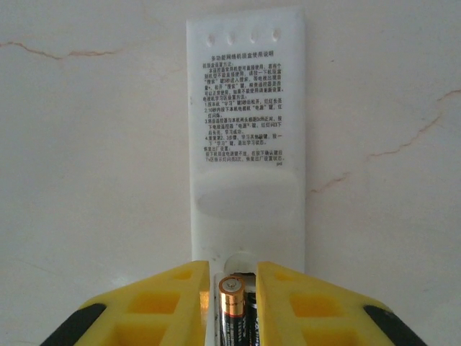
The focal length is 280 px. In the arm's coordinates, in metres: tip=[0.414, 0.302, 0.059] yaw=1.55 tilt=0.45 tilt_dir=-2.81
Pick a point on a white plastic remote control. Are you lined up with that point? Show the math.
White plastic remote control: pixel (245, 144)
Going straight down, the gripper lands at: (241, 253)
Error right in the image ≈ 0.001 m
Error up in the image ≈ 0.044 m
Image right, in the arm's axes = (cos(yaw), sin(yaw)) = (cos(1.55), sin(1.55)) = (0.021, 1.000)
Image up, in the arm's axes = (-sin(yaw), cos(yaw)) = (-1.000, 0.021)
Move = error right × image right + error up × image up = 0.001 × (0.021, 1.000) + 0.044 × (-1.000, 0.021) = (-0.044, 0.002) m
Target = tip + move = (0.414, 0.302) + (-0.044, 0.002) = (0.370, 0.304) m
Length of the move = √((-0.044)² + 0.002²) = 0.044 m
Lined up (within 0.02 m)? 0.044 ≥ 0.02, so no
